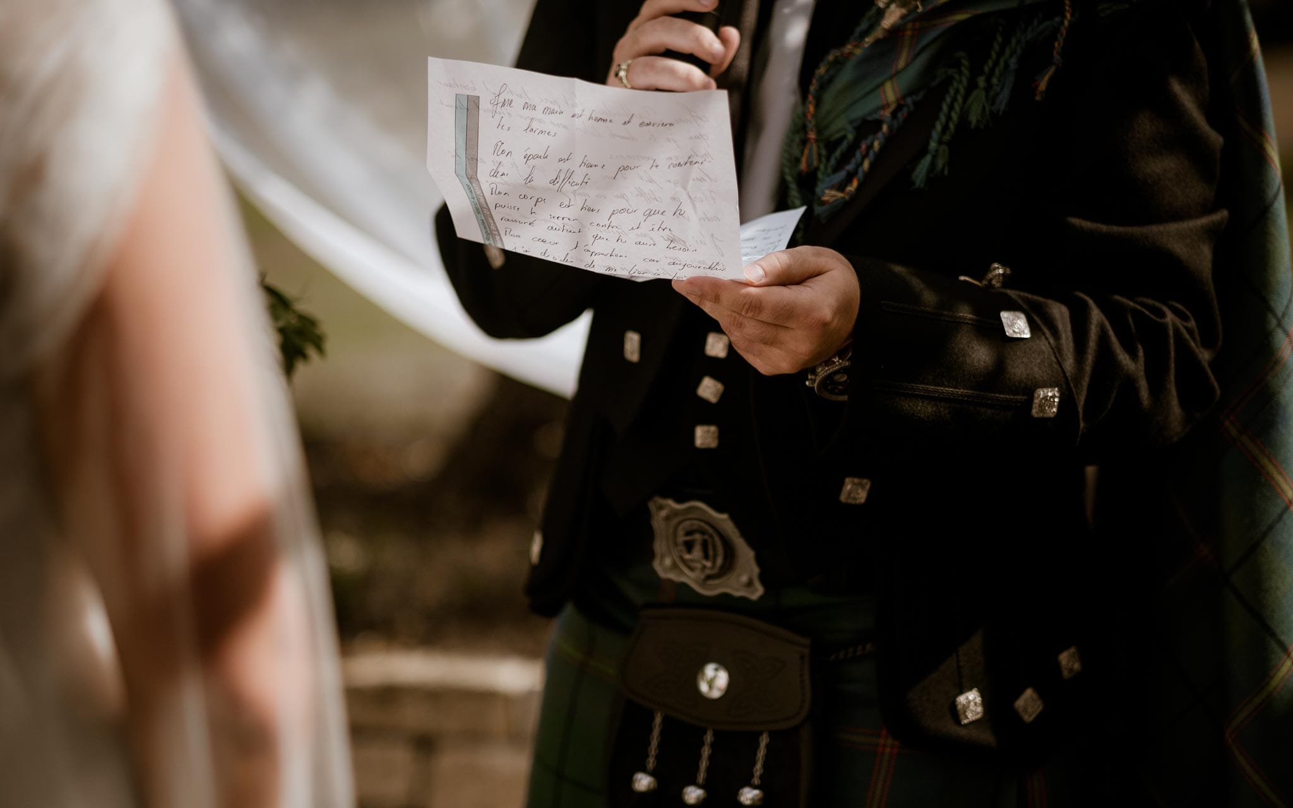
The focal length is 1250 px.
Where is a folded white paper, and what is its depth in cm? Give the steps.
Location: (593, 172)
Edge pixels: (427, 125), (792, 231)
Apparent size = sqrt((792 - 427)^2 + (231 - 125)^2) = 380 px
True size ≈ 22.6 cm
Depth = focal length * true size / apparent size = 1250 * 22.6 / 380 = 74.3 cm
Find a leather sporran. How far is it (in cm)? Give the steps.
Location: (711, 714)
Edge pixels: (610, 804), (794, 634)
Apparent size = sqrt((794 - 610)^2 + (804 - 634)^2) = 251 px
True size ≈ 18.4 cm
Depth = focal length * true size / apparent size = 1250 * 18.4 / 251 = 91.6 cm
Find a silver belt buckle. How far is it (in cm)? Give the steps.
Location: (703, 550)
Edge pixels: (651, 509), (761, 595)
Apparent size = sqrt((761 - 651)^2 + (595 - 509)^2) = 140 px
True size ≈ 10.3 cm
Depth = focal length * true size / apparent size = 1250 * 10.3 / 140 = 92.0 cm
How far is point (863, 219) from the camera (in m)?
0.873
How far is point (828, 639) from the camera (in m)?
0.910
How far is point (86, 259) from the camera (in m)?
0.554
